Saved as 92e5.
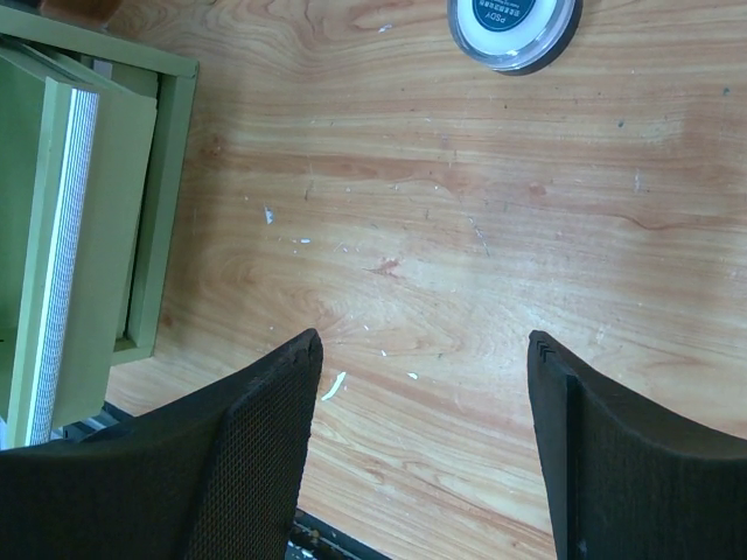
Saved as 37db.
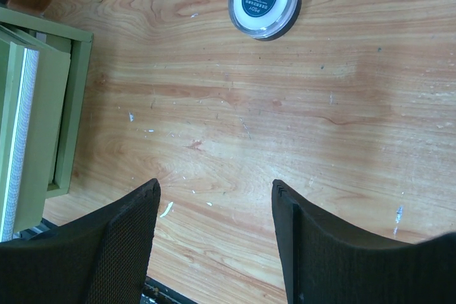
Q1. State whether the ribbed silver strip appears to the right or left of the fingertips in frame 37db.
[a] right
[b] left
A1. [b] left

